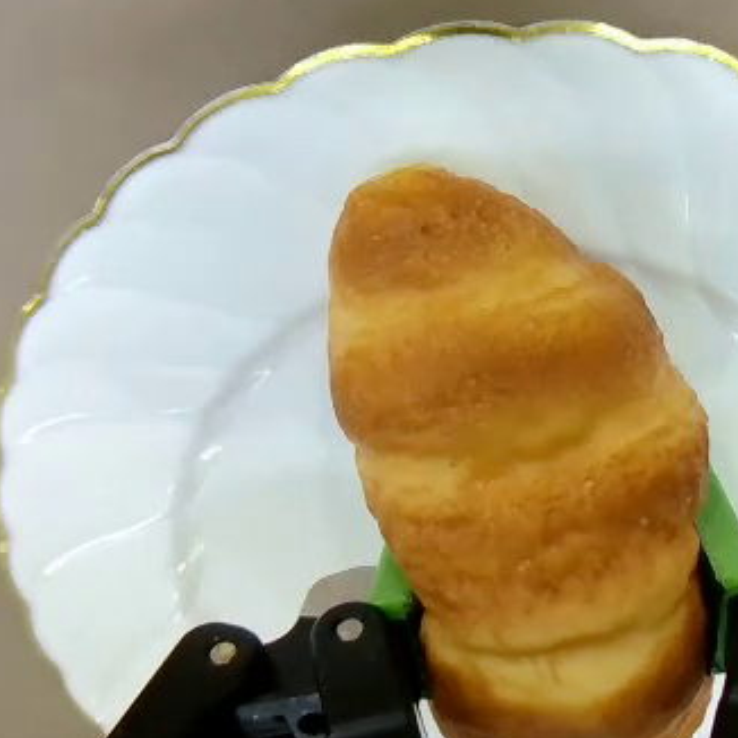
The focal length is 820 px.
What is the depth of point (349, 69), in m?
0.13
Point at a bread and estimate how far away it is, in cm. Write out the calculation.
Pixel: (517, 408)
Edges: (380, 525), (705, 419)
Apparent size = sqrt((705 - 380)**2 + (525 - 419)**2) = 342 px
Real size ~ 5.0 cm
Distance = focal length * real size / apparent size = 820 * 5.0 / 342 = 12.0 cm
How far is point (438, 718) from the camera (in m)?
0.11
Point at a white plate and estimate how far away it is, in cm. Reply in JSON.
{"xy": [179, 487], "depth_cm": 15.2}
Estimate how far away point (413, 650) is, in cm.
11.1
